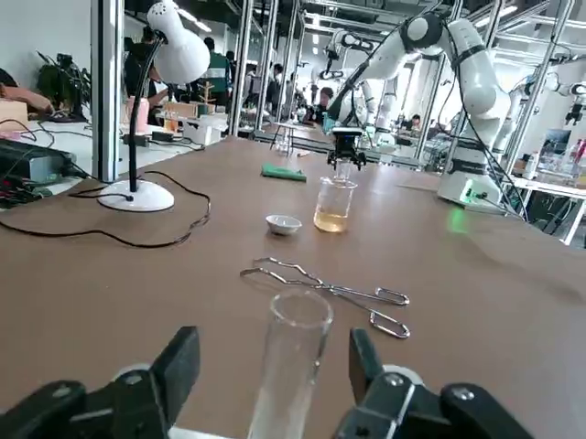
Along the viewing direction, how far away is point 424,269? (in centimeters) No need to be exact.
62 cm
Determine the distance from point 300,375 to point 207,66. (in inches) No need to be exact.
29 in
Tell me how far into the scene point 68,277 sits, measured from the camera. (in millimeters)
412 mm
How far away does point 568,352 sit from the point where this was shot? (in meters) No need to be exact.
0.44 m
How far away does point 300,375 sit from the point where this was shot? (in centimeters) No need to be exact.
11 cm
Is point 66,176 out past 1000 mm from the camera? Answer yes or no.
No
